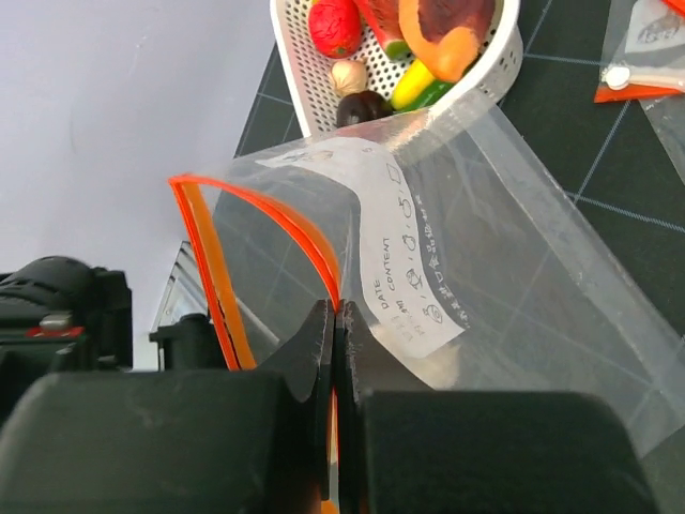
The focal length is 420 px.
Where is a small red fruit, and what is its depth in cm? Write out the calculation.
Position in the image: (334, 18)
Endpoints: (309, 29), (362, 29)
Apparent span = 362 - 309 = 53 px
Physical span ≈ 6.4 cm
Depth = focal length * physical span / apparent span = 420 * 6.4 / 53 = 50.7 cm
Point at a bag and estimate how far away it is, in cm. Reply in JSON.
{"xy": [643, 53], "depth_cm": 31.8}
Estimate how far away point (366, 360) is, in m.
0.09
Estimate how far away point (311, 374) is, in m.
0.08
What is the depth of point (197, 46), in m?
0.65
